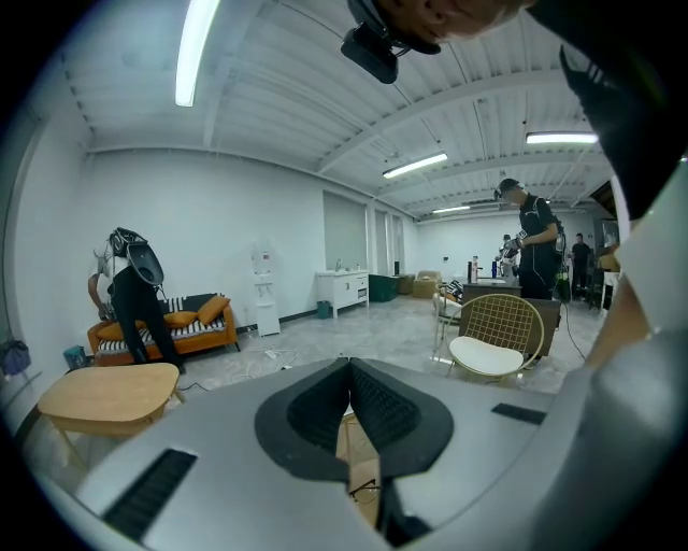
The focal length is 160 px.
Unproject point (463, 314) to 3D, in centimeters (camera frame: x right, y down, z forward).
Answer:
(102.3, 33.3, 124.6)

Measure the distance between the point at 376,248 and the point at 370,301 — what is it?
64.40 inches

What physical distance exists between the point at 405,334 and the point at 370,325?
595mm

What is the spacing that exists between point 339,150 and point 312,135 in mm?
524

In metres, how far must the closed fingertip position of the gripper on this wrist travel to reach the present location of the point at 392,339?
2.109

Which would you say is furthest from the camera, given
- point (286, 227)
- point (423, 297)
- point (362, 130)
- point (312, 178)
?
point (423, 297)

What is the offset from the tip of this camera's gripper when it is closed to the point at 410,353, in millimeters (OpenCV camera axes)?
(677, 791, 1531)

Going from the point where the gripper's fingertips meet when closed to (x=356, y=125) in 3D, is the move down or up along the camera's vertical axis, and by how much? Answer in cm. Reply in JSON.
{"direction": "up", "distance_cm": 223.7}

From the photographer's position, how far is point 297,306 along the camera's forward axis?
9.472 feet

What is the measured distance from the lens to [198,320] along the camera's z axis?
150.7 centimetres

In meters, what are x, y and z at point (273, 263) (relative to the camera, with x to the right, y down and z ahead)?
(-1.162, -0.220, 2.404)

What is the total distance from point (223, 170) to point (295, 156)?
49.43 inches

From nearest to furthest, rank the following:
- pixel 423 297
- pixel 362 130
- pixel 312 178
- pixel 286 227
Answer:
pixel 362 130 < pixel 286 227 < pixel 312 178 < pixel 423 297

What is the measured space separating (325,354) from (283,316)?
134.1cm

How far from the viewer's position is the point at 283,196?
2.596 metres

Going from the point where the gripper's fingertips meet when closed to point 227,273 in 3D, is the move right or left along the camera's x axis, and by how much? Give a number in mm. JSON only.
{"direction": "left", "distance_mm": 1778}

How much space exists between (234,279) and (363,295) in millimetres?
2455

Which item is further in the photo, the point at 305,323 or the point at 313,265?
the point at 313,265

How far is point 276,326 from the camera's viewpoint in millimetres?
2233

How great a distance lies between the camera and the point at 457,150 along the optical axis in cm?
217.5

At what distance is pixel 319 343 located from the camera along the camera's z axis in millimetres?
1958

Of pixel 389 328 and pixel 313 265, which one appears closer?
pixel 389 328

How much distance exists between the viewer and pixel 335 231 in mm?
3518

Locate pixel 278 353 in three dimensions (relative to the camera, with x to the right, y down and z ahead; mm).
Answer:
(-797, 882, 1697)

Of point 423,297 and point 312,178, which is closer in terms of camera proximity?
point 312,178

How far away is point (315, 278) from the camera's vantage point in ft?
10.349

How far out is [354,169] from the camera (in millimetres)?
3093
